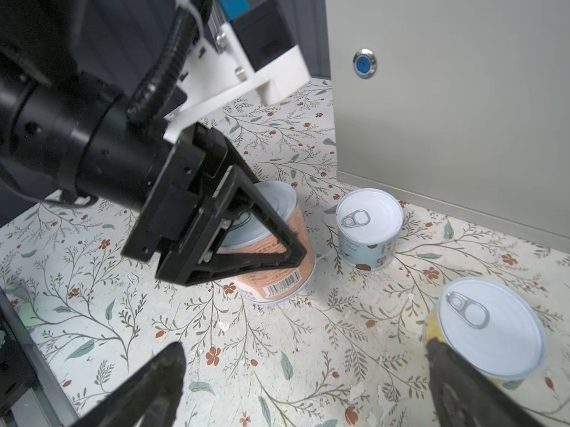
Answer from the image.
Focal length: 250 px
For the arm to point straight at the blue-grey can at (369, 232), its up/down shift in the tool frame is 2.0 inches down.
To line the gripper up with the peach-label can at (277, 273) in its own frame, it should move 0.8 inches to the left and 1.2 inches down.
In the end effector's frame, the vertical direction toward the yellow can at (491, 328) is down.
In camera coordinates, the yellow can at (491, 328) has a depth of 7.8 inches.
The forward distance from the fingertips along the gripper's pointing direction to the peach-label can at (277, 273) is 3.2 inches.
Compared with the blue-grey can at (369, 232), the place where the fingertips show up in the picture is lower.
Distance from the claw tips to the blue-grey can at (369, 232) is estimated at 7.5 inches.
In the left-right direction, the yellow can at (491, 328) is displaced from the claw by 5.9 inches to the right.
